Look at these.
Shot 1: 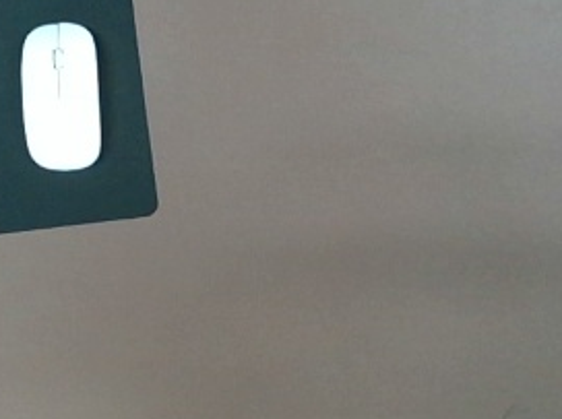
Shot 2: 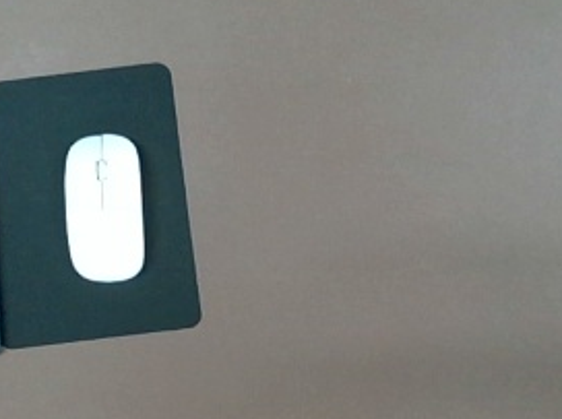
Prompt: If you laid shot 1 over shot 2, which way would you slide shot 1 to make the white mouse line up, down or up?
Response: down

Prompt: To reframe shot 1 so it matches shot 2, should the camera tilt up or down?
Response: up

